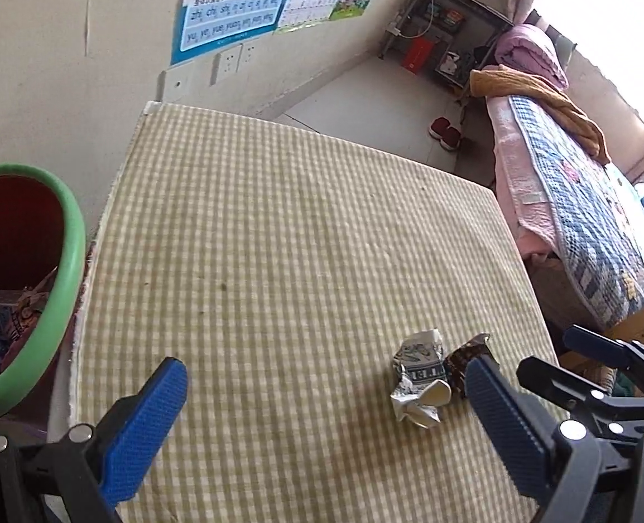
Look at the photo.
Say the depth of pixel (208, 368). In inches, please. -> 9.3 inches, roughly.
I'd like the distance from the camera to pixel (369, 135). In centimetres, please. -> The camera is 138.1 centimetres from pixel (369, 135).
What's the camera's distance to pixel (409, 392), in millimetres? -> Looks like 257 millimetres.
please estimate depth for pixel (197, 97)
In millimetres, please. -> Around 693 millimetres.
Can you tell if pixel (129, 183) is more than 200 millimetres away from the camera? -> yep
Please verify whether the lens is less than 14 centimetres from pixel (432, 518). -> nope
